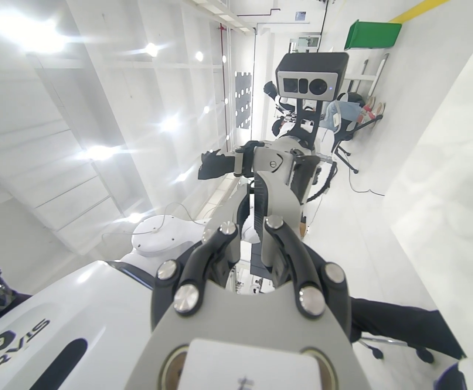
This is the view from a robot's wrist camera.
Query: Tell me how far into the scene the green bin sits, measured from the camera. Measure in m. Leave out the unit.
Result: 1.79
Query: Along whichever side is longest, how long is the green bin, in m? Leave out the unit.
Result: 0.50
